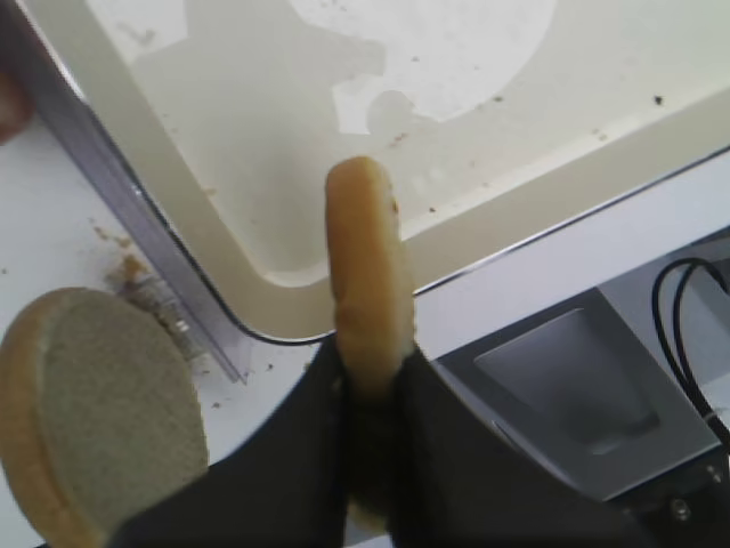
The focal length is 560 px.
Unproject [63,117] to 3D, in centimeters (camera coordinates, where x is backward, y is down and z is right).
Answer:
(-15.5, -3.6, -8.3)

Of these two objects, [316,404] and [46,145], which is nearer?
[316,404]

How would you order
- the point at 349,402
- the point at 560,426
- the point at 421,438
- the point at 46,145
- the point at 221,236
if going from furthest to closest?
the point at 560,426
the point at 221,236
the point at 46,145
the point at 349,402
the point at 421,438

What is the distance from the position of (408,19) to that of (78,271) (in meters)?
0.148

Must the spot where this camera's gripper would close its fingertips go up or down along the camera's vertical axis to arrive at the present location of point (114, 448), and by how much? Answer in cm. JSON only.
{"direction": "down", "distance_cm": 3.0}

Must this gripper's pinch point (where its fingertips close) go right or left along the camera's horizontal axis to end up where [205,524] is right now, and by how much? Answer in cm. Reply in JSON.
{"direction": "left", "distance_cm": 1.7}

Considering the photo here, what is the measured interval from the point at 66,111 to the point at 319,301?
109 millimetres

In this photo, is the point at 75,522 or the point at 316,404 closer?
the point at 316,404

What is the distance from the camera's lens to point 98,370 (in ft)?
0.551

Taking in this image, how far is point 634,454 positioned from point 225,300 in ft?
0.828

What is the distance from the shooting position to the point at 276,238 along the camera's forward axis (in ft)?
0.703

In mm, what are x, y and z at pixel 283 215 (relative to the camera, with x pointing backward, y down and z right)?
(-210, -12, -31)

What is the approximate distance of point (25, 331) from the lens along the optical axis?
15.1 cm

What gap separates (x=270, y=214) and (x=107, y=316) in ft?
0.214

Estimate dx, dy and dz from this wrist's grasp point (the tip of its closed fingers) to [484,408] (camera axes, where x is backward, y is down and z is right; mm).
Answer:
(-309, 95, 89)

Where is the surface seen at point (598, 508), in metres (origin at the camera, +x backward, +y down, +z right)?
(-0.059, 0.027, 0.024)

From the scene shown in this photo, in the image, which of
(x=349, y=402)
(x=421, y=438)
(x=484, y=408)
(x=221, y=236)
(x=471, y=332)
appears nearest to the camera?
(x=421, y=438)

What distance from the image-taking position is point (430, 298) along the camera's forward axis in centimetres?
24.7

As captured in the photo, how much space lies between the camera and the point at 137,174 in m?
0.169

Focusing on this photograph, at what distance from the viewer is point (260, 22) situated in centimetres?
17.6

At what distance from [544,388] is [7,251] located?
14.46 inches

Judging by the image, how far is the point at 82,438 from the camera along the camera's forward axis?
15.2 centimetres

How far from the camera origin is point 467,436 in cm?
7.8

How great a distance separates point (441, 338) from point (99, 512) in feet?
0.513

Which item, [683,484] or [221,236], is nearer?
[221,236]

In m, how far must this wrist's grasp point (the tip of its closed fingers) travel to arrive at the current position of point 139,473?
0.092

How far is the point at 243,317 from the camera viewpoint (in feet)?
0.667
